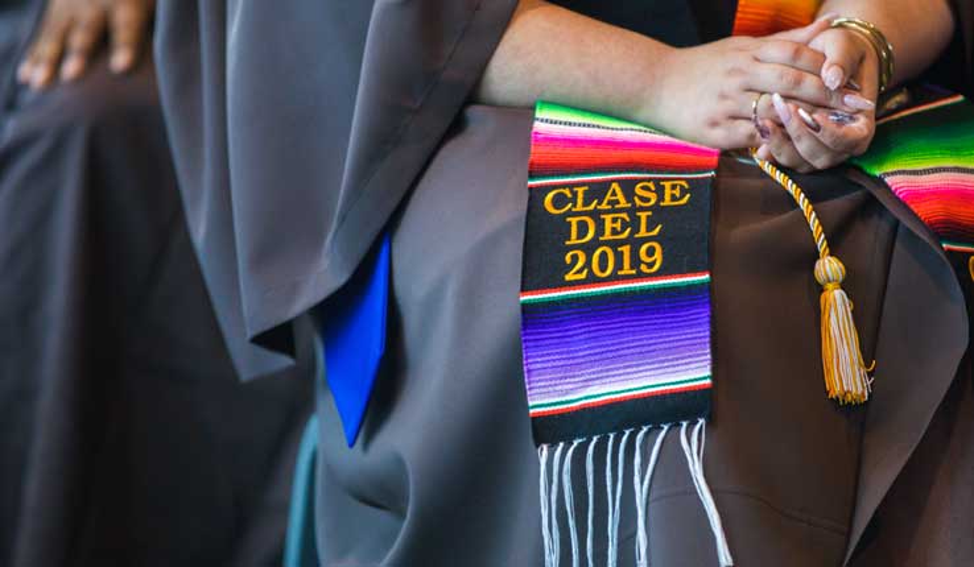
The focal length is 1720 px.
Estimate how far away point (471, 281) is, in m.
1.174
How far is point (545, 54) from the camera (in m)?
1.253
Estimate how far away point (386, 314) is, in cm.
124.2
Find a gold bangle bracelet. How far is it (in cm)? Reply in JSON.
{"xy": [876, 45], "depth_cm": 128.5}
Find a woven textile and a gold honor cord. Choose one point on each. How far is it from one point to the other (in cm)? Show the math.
Woven textile: at (614, 277), depth ≈ 114.6 cm
Gold honor cord: at (833, 307), depth ≈ 114.7 cm
Difference in the image plane ≈ 14.8 cm
Depth difference = 114.7 - 114.6 = 0.1 cm
Distance = √(difference in the image plane² + depth difference²) = √(14.8² + 0.1²) = 14.8 cm
